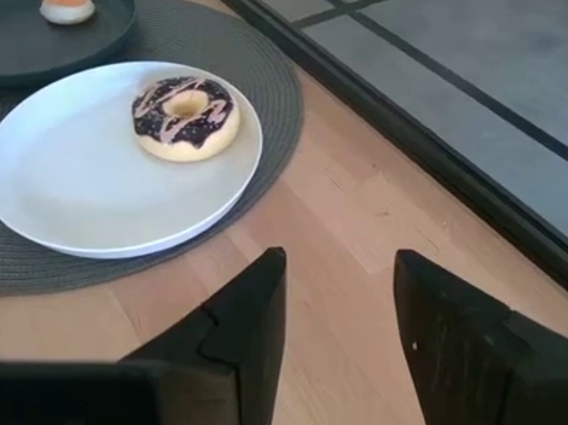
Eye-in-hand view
Need depth of the purple-iced donut at (184, 114) from the camera. -> 351 millimetres
Need depth of the white plate at (59, 188) from the camera. -> 333 millimetres
Need depth of point (432, 208) from the camera. -> 340 millimetres
